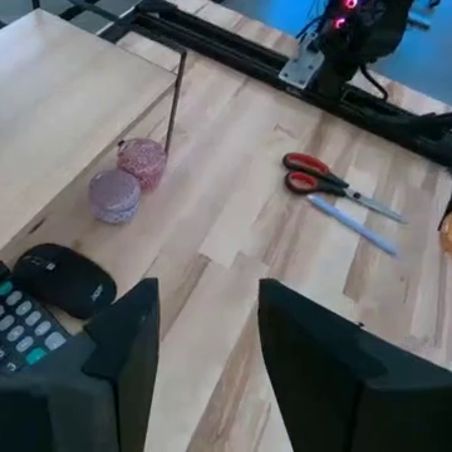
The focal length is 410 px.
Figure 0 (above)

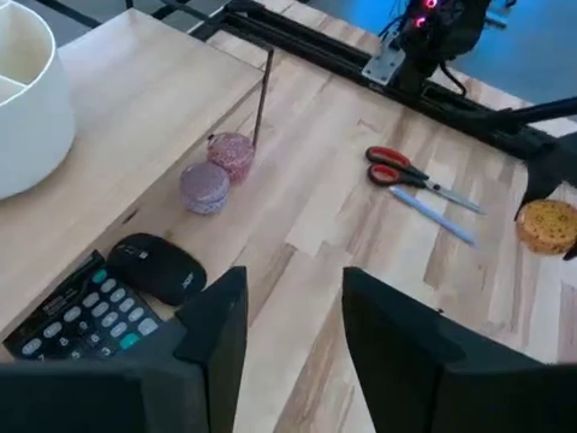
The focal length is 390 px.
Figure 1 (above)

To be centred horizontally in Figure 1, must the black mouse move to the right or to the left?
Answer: Right
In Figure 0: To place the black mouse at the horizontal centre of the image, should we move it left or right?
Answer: Right
